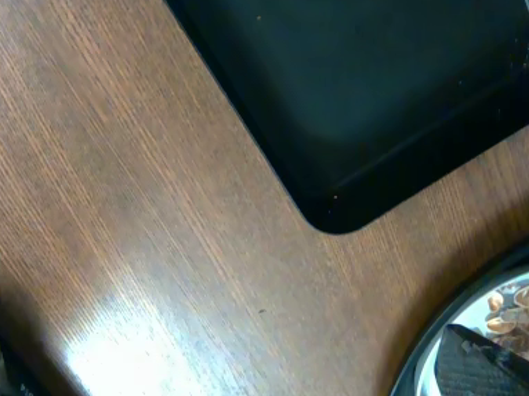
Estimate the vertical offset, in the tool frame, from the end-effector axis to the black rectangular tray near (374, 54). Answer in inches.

1.2 in up

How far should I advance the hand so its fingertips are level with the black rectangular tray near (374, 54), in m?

0.200 m

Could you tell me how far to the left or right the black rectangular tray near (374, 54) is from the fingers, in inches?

3.5 in to the right

